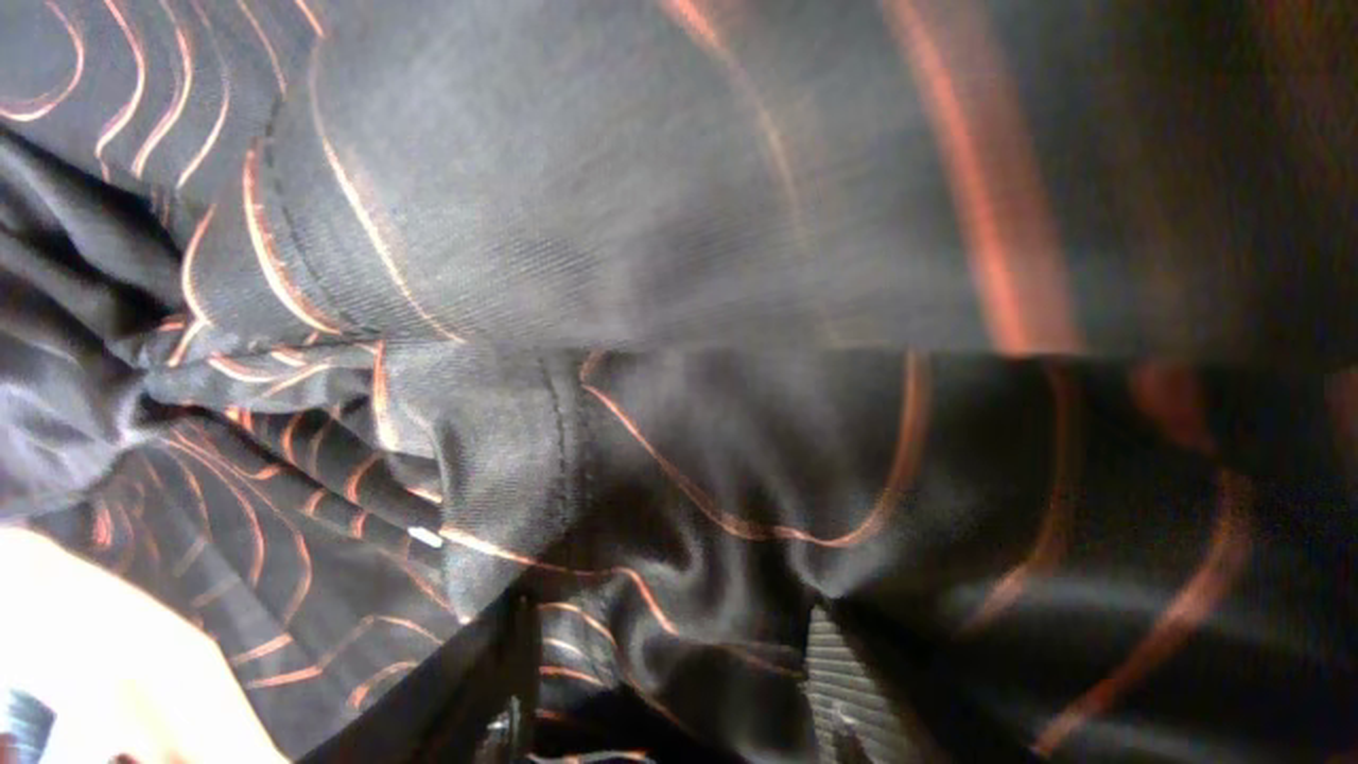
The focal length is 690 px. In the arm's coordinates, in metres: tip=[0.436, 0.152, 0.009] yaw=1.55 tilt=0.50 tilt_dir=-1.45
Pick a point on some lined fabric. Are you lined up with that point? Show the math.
Lined fabric: pixel (747, 327)
Where the gripper would land: (692, 601)
Gap right in the picture ≈ 0.005 m
Gap up in the picture ≈ 0.045 m
Picture right, in the arm's axes = (cos(yaw), sin(yaw)) = (cos(1.55), sin(1.55)) = (0.021, 1.000)
Picture up, in the arm's axes = (-sin(yaw), cos(yaw)) = (-1.000, 0.021)
Move = gap right * picture right + gap up * picture up = 0.005 * (0.021, 1.000) + 0.045 * (-1.000, 0.021) = (-0.045, 0.006) m
New position = tip + move = (0.436, 0.152) + (-0.045, 0.006) = (0.391, 0.158) m
Length of the move = sqrt((-0.045)^2 + 0.006^2) = 0.045 m
Lined up (within 0.02 m)? 0.045 >= 0.02, so no
